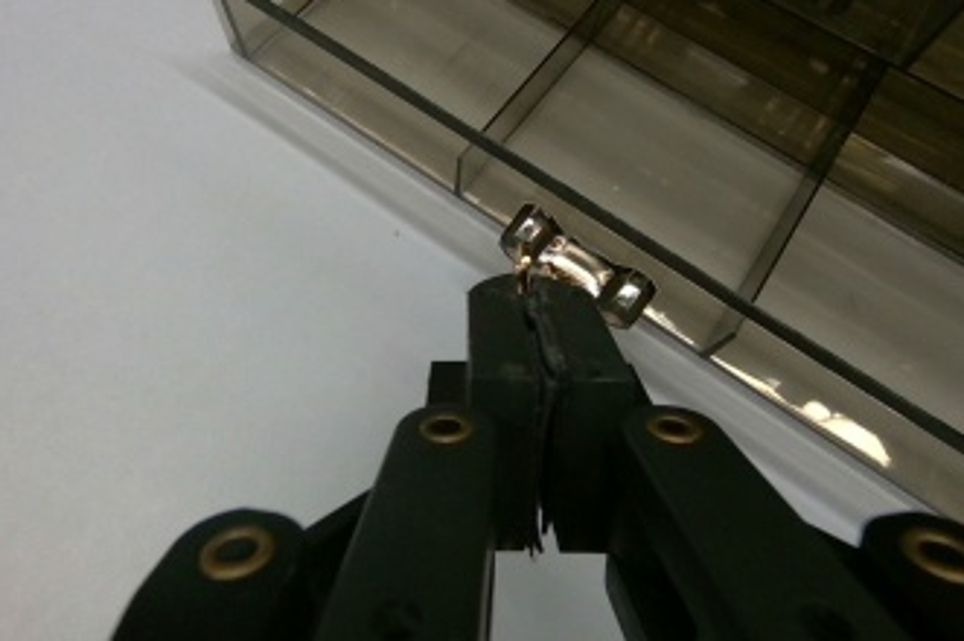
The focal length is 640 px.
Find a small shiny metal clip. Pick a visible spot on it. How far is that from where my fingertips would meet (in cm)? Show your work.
Where the fingertips would meet: pixel (520, 327), depth: about 11.2 cm
Small shiny metal clip: pixel (546, 254), depth: about 14.0 cm
Forward = object depth - fingertip depth = 14.0 - 11.2 = 2.8 cm
Right of the fingertips: about 0.8 cm
Down from the fingertips: about -1.4 cm
Distance = sqrt(forward^2 + right^2 + down^2) = sqrt(2.8^2 + 0.8^2 + (-1.4)^2) = 3.2 cm
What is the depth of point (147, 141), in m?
0.163
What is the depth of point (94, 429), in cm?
13.4
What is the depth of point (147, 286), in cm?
14.7
